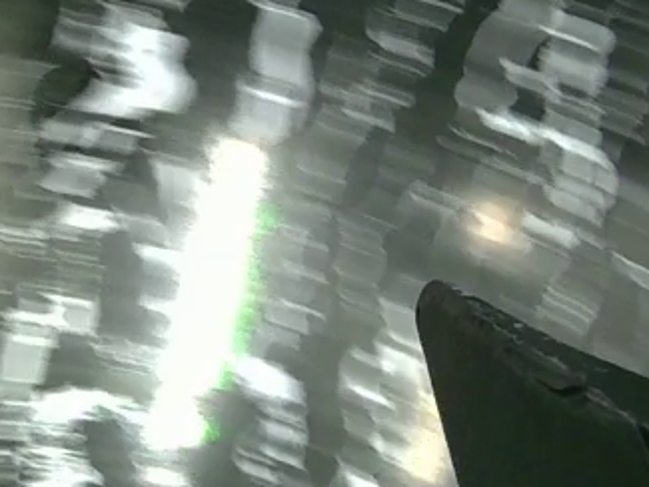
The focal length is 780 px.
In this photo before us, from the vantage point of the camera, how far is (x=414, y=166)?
1.108 ft

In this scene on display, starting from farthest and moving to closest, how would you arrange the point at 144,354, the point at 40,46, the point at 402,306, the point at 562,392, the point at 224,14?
the point at 402,306, the point at 144,354, the point at 224,14, the point at 40,46, the point at 562,392

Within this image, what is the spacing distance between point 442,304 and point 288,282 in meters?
0.192

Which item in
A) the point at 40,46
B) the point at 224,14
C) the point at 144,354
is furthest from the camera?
the point at 144,354

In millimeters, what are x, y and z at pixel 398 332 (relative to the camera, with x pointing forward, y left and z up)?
(355, -31, -39)

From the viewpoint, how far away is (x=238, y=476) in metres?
0.347

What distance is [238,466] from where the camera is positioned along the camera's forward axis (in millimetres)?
346

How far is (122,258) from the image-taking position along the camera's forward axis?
12.02 inches

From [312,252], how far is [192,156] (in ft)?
0.217

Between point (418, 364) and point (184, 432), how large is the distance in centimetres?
10.8

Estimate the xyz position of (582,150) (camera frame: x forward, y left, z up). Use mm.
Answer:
(363, -113, 42)

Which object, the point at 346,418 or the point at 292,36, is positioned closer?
the point at 292,36

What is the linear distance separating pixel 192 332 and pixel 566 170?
18.0 centimetres

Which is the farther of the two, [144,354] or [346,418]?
[346,418]

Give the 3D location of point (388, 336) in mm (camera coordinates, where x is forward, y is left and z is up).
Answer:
(354, -27, -40)

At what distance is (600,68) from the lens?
355 millimetres

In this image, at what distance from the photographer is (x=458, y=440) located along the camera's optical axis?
0.134 m

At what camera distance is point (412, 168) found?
338mm

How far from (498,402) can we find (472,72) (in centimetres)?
24.1

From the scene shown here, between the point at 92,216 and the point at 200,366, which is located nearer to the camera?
the point at 92,216

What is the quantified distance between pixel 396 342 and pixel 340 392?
0.109 feet

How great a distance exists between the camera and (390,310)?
351 millimetres

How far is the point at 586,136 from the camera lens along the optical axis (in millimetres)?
362
